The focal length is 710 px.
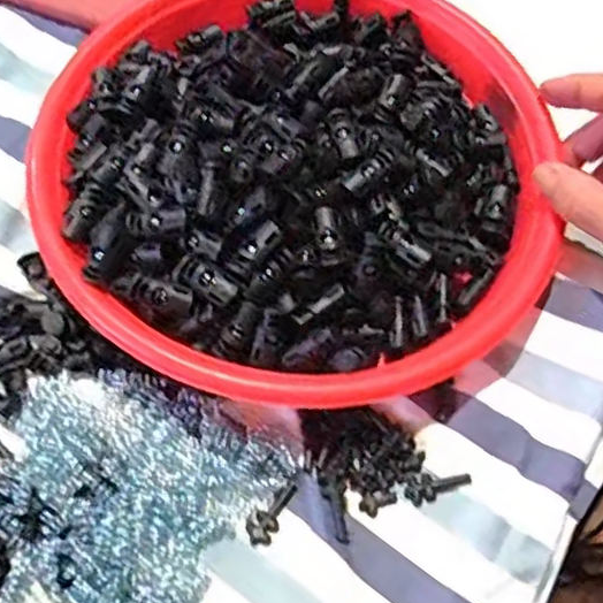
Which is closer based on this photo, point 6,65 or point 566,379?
point 566,379

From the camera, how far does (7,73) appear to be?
401mm

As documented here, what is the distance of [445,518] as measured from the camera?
31.2 cm

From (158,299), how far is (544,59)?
0.417 metres

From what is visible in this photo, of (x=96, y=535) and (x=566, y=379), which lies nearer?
(x=96, y=535)

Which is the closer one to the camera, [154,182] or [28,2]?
[154,182]

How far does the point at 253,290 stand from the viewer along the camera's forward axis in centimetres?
30.5

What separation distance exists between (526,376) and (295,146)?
15.3cm

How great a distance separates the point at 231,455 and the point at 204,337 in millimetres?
53

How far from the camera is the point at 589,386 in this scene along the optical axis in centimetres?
32.5

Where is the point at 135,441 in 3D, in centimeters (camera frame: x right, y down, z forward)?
(-7.3, 6.1, 31.6)

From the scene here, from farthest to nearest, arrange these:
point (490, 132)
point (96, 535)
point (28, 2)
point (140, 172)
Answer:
point (28, 2) > point (490, 132) > point (140, 172) > point (96, 535)

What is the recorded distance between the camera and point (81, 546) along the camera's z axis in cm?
29.5

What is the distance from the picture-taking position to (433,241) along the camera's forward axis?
33.1cm

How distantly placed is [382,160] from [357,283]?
6.2 cm

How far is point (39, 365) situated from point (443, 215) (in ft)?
0.665

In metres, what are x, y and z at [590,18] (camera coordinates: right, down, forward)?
(0.217, -0.212, 0.530)

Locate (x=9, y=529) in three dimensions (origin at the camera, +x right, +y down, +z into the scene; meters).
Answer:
(-0.121, 0.094, 0.299)

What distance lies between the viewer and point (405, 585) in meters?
0.304

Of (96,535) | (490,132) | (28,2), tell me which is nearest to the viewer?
(96,535)

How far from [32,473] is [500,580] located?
0.202 meters

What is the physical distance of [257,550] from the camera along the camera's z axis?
0.308m

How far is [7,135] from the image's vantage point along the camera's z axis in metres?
0.375
